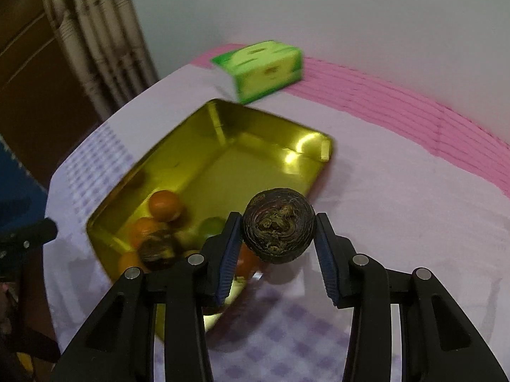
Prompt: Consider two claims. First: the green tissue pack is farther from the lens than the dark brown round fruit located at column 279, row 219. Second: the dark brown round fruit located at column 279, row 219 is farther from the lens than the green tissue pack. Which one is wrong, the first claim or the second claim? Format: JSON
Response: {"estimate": "the second claim"}

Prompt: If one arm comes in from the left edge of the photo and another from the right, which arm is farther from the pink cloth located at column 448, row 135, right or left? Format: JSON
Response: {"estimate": "left"}

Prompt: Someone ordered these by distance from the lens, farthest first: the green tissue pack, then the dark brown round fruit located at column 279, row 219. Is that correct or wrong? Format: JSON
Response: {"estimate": "correct"}

